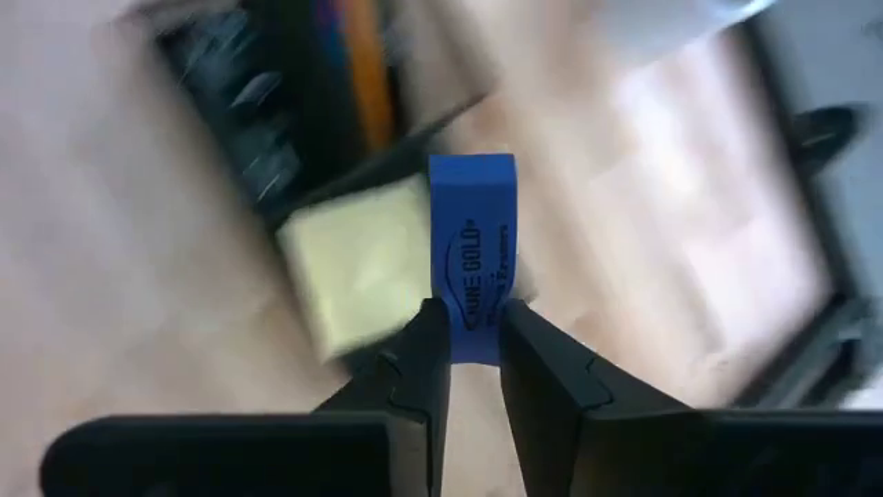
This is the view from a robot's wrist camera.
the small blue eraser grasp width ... 0.019 m
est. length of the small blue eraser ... 0.047 m
